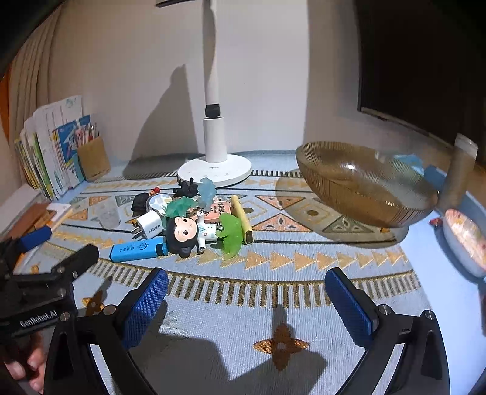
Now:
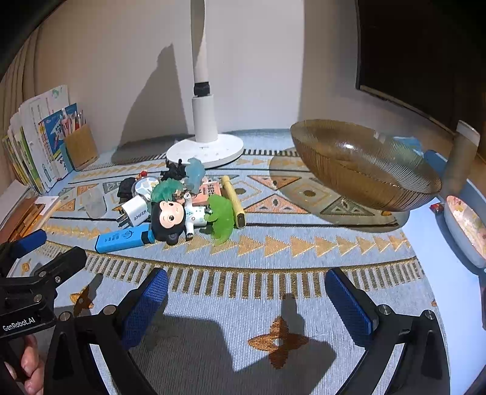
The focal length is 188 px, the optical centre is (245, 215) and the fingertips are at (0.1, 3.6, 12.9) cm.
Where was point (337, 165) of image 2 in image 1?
[337, 186]
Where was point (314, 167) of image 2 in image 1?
[317, 188]
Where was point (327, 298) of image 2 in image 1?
[327, 307]
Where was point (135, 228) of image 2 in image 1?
[149, 240]
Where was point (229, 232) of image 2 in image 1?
[238, 248]
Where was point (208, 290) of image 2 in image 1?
[218, 298]
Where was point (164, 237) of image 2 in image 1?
[177, 250]
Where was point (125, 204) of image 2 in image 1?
[140, 218]
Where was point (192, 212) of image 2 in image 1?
[204, 228]
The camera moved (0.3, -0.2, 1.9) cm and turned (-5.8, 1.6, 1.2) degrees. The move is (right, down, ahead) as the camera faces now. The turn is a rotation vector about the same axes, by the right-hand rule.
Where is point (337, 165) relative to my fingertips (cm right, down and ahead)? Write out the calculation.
Match in image 1: (337, 186)
Lens distortion: too large to triangulate
Estimated depth ≈ 17.2 cm
Right of the camera ≈ 9.5 cm
Down from the camera ≈ -5.1 cm
From the fingertips = (right, down, depth) − fingertips = (9.5, -5.1, 17.2) − (0.1, 3.6, 12.9) = (9.4, -8.7, 4.3) cm
Would closing now pinch that exact spot? no
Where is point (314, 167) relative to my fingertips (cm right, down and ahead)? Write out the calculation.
Match in image 1: (317, 188)
Lens distortion: small
With the camera's turn undone = (317, 188) rotated by (5.8, -1.6, -1.2) degrees = (312, 167)
Shift in x = 312 − 314 = -2 px, too small to triangulate
Estimated depth ≈ 21.0 cm
Right of the camera ≈ 8.4 cm
Down from the camera ≈ -5.8 cm
From the fingertips = (right, down, depth) − fingertips = (8.4, -5.8, 21.0) − (0.1, 3.6, 12.9) = (8.3, -9.4, 8.1) cm
Would closing now pinch that exact spot? no
